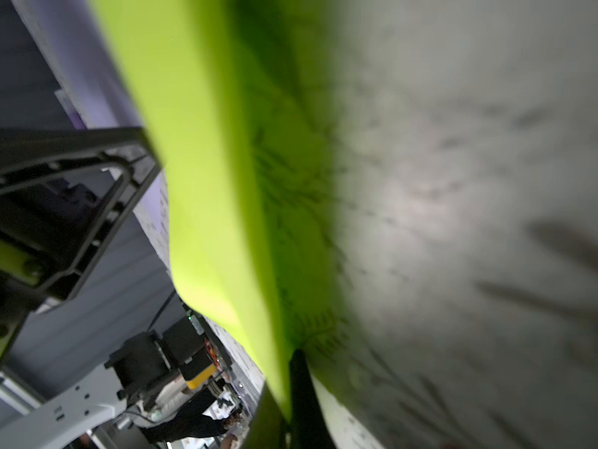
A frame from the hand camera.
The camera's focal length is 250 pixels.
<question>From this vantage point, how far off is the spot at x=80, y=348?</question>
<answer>~616 mm</answer>
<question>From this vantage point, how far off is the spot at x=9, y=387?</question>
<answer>~523 mm</answer>
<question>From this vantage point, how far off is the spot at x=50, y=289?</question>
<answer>~91 mm</answer>
